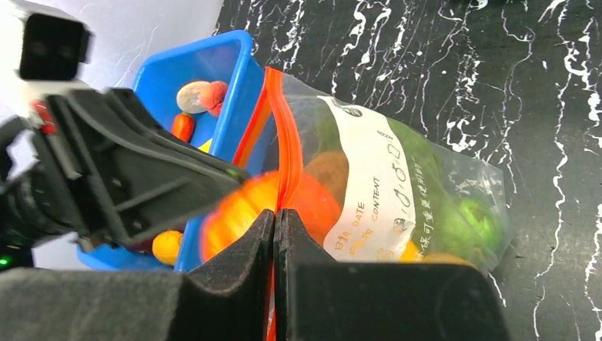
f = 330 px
So how far away from us is the spot at pixel (236, 282) in this picture?
a. 1.8 in b. 1.2 in c. 2.7 in
Answer: c
How far from the camera would you say the spot at pixel (44, 332) is?
a. 0.3 in b. 2.4 in c. 0.6 in d. 1.2 in
Answer: d
Let me know the depth of the spot at pixel (266, 228).
a. 2.5 in b. 4.7 in
Answer: b
